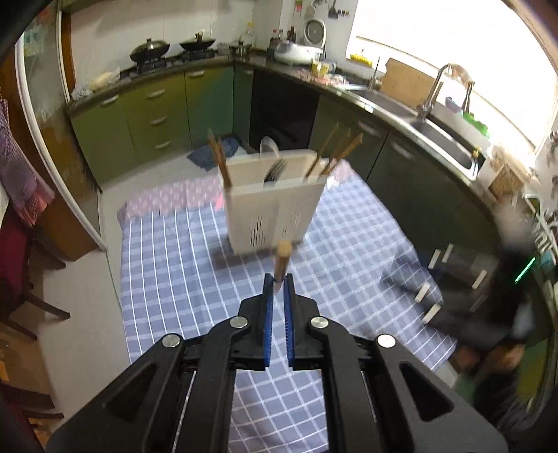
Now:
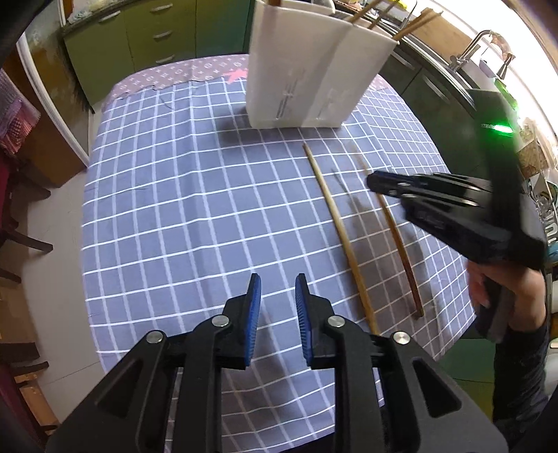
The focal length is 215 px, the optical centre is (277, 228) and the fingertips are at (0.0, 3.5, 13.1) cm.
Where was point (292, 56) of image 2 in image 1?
[250, 215]
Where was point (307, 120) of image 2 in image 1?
[274, 242]
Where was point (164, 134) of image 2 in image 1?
[174, 258]
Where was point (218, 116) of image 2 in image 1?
[210, 243]
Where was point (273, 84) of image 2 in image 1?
[242, 232]
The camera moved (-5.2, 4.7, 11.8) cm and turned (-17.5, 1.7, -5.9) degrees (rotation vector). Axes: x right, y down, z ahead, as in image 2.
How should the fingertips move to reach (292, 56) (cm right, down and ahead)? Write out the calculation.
Match in image 1: (250, 215)
Lens distortion: too large to triangulate
Estimated depth: about 15.0 cm
Right of the camera: about 1.4 cm
Down from the camera: about -15.7 cm
From the fingertips = (right, down, depth) - fingertips = (1.4, -15.7, 15.0) - (0.0, 3.5, 13.1) = (1.4, -19.2, 1.9) cm
Between the fingers? no
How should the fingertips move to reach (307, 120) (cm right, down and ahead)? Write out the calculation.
Match in image 1: (274, 242)
Lens distortion: too large to triangulate
Estimated depth: about 25.1 cm
Right of the camera: about 3.9 cm
Down from the camera: about -13.9 cm
From the fingertips = (right, down, depth) - fingertips = (3.9, -13.9, 25.1) - (0.0, 3.5, 13.1) = (3.9, -17.4, 12.0) cm
Between the fingers? no
